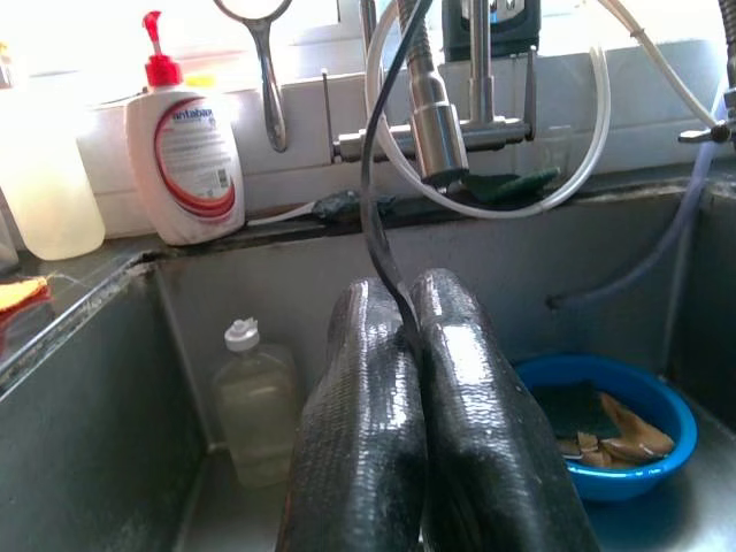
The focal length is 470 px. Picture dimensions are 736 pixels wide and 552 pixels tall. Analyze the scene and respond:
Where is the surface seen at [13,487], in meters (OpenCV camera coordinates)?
(-0.178, 0.107, 0.225)

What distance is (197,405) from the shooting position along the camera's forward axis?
44.6 centimetres

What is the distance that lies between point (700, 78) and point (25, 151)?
621mm

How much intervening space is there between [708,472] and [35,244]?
2.038 feet

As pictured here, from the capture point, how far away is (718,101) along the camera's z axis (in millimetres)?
439

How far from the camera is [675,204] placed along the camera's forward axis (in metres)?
0.42

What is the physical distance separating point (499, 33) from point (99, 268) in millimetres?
410

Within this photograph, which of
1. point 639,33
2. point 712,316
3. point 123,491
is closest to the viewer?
point 123,491

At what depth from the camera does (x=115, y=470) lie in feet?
1.01

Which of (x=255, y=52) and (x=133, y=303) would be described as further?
(x=255, y=52)

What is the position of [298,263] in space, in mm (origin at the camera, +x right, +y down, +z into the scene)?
(-66, -9, 419)

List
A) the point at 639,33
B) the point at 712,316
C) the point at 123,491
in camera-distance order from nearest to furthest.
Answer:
the point at 123,491 < the point at 639,33 < the point at 712,316

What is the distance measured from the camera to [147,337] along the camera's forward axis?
1.257 feet

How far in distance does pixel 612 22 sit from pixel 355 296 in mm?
479

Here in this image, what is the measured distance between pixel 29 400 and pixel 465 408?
0.27 metres

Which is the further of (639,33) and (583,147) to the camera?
(583,147)

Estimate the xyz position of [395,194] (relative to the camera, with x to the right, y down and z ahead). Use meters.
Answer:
(0.023, -0.074, 0.433)

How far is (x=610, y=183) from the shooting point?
44.3 cm

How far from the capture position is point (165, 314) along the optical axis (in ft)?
1.37

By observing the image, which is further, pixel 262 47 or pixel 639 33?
pixel 262 47

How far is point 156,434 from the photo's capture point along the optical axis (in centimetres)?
37.3

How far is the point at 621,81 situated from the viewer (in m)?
0.44

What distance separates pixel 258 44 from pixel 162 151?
0.13 m
